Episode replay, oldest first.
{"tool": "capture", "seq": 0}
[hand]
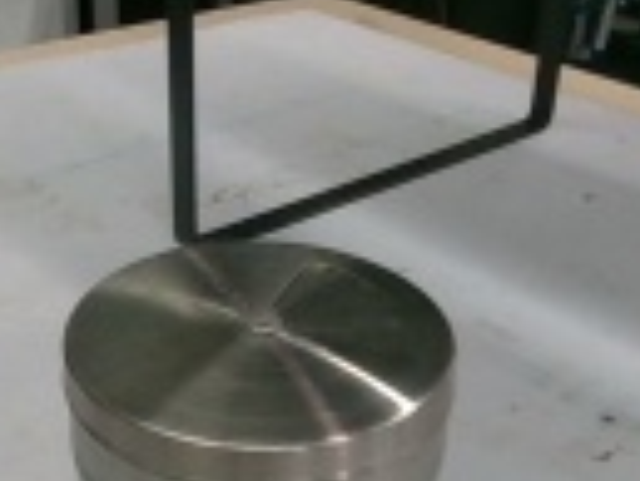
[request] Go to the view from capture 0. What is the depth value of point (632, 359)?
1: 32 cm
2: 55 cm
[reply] 1
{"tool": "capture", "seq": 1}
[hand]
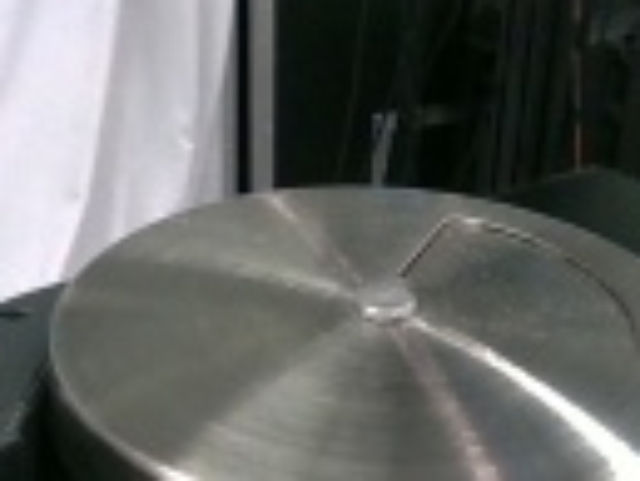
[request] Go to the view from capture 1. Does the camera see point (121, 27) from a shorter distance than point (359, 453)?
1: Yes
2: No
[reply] 2
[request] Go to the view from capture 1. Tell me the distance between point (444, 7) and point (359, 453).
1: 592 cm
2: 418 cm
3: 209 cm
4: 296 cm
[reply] 3
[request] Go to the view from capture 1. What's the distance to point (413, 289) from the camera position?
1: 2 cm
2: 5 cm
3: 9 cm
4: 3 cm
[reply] 3
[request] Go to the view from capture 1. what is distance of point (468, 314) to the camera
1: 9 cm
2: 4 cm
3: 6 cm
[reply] 1
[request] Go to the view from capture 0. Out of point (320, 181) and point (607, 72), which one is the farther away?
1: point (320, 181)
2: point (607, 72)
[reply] 2
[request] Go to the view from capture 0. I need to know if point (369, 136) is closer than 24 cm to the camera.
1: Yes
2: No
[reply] 2
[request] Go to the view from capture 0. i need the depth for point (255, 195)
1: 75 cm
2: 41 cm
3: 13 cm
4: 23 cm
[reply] 2
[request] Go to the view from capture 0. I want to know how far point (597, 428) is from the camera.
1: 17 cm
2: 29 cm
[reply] 2
